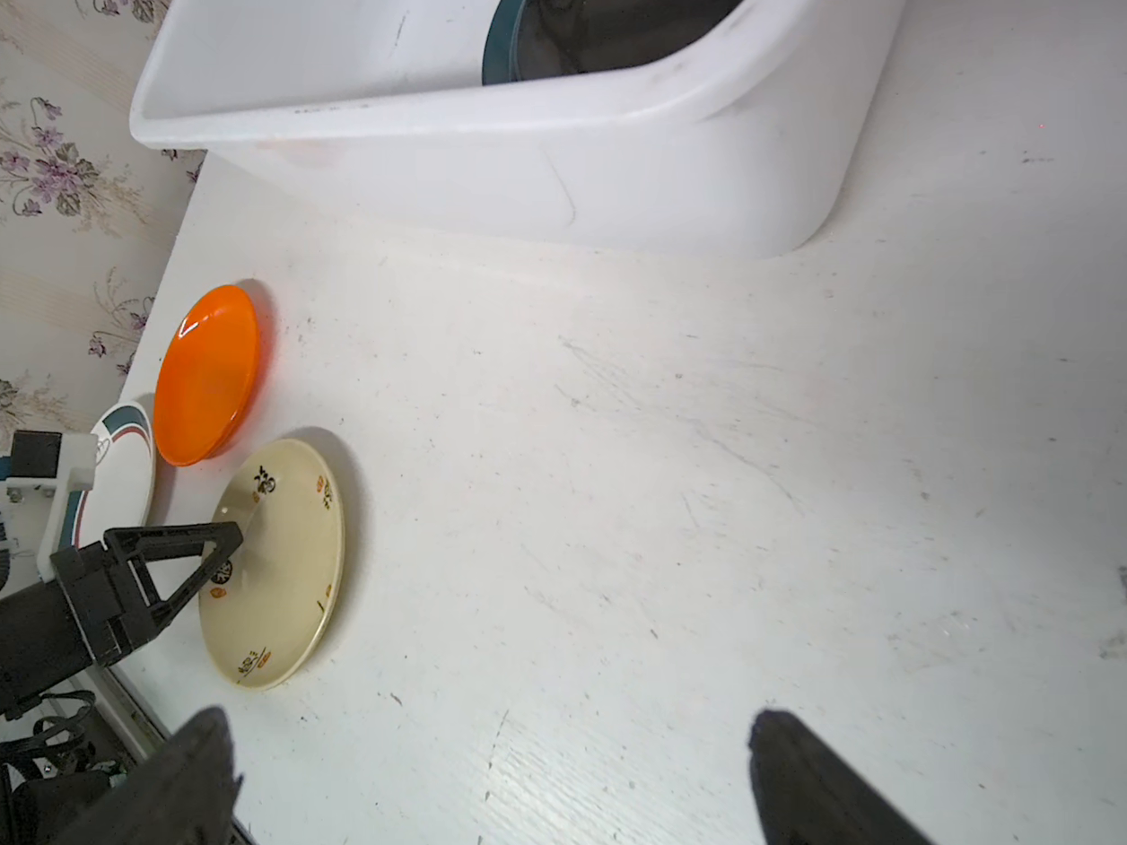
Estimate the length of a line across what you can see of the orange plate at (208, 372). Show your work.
Real span ≈ 14.8 cm
Edge pixels: (185, 465), (230, 286)
Apparent span = √((230 − 185)² + (465 − 286)²) = 185 px
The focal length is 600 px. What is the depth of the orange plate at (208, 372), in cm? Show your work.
Depth = focal length × real span ÷ apparent span = 600 × 14.8 ÷ 185 = 48.0 cm
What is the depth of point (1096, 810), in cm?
17.5
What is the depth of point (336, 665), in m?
0.365
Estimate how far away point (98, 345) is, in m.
0.688
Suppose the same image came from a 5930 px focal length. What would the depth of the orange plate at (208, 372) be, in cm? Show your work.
Depth = focal length × real span ÷ apparent span = 5930 × 14.8 ÷ 185 = 474.4 cm
